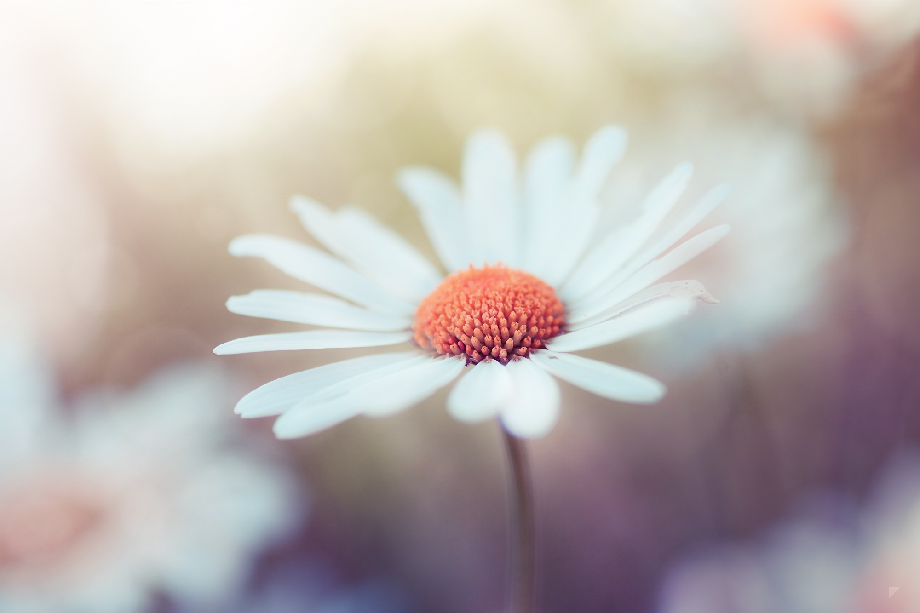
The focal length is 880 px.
> Which object, pixel column 910, row 194 or the curved white petal at column 312, row 340, has more distance to the camera?
(A) pixel column 910, row 194 (B) the curved white petal at column 312, row 340
(A)
> Can you tell how much farther the camera is from pixel column 873, row 81 than from pixel column 461, row 347?
(A) 0.029m (B) 0.016m
(A)
> What is the distance between the camera and the flower disc florets at column 487, row 316?
(A) 0.078m (B) 0.138m (C) 0.025m (D) 0.044m
(A)
> Say which is nearer to the lens: the daisy flower head at column 483, row 292 or pixel column 918, row 244.
(A) the daisy flower head at column 483, row 292 (B) pixel column 918, row 244
(A)
